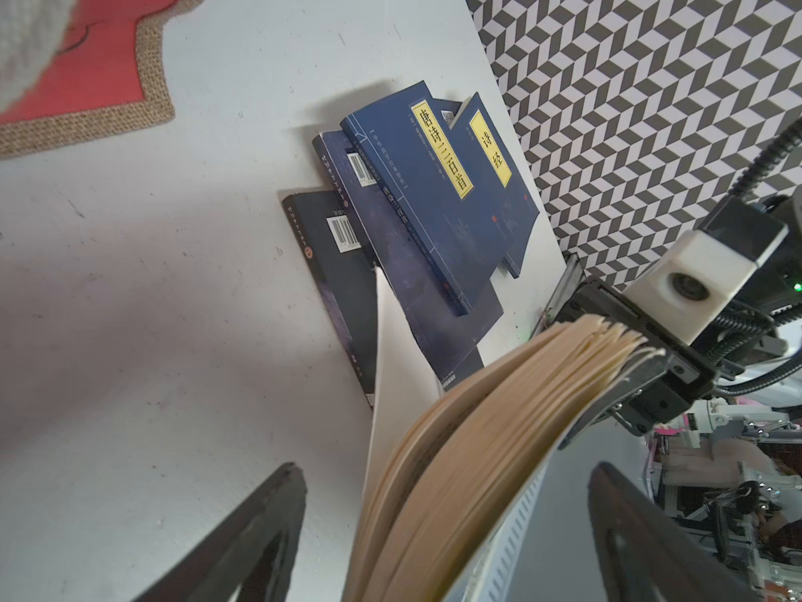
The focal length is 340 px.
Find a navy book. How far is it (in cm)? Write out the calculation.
Location: (452, 211)
Edges: (386, 97), (494, 269)
Span in the image = √((494 - 386)² + (269 - 97)²) = 203 px
Actual span ≈ 19.9 cm
Depth = focal length · actual span / span in the image = 340 · 19.9 / 203 = 33.3 cm
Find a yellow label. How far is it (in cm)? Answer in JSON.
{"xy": [422, 109], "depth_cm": 34.8}
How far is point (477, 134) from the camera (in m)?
0.439
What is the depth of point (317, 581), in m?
0.224
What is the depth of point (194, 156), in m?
0.228
